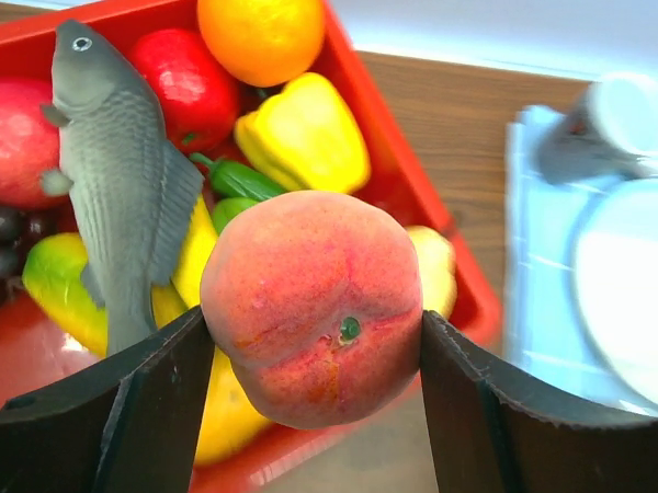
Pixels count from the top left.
Q: What distance separates the mat at (542, 278) from the camera? Reply in plain English.
A: About 355 mm.
Q: Checking: how far is the red tray at (361, 103) from the mat at (542, 278)? Reply in plain English.
A: I get 213 mm.
Q: Of pixel (288, 187) and the orange citrus at (260, 26), which has the smaller depth? Reply in plain English.
A: Should be the orange citrus at (260, 26).
Q: What is the direct line distance between the peach at (312, 300) and the plate at (635, 289)? Reply in plain English.
A: They're about 369 mm apart.
Q: Which is more close to camera, the glossy red fruit at (191, 87) or pixel (565, 282)? Reply in plain English.
A: The glossy red fruit at (191, 87) sits closer.
Q: quick check: the red tray at (361, 103) or pixel (363, 290) closer to cam? Reply in plain English.
A: Pixel (363, 290), by the look of it.
Q: Which is farther out, the yellow pepper at (301, 130) or the plate at (635, 289)? Reply in plain English.
A: The plate, it's more distant.
Q: The grey fish at (120, 185) is how far from the camera? Reply in plain English.
A: Roughly 220 mm.
